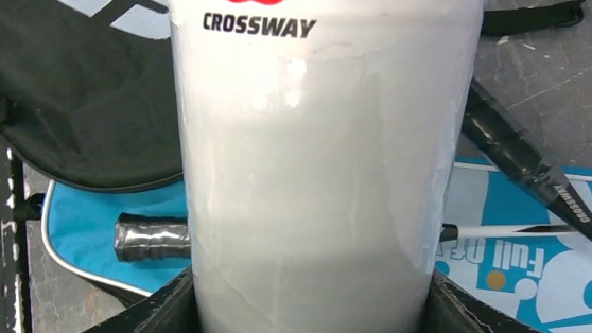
How far ahead along the tool axis is the blue cover near [545, 278] from the TCP? I need it in metres.
0.067 metres.
fingertips to the black cover near [49, 38], forward component along the approach axis only? I need it in metres.
0.168 metres.
How far is it, along the gripper's heading, from the fingertips to the grey racket handle near [152, 238]? I need it in metres.
0.080 metres.
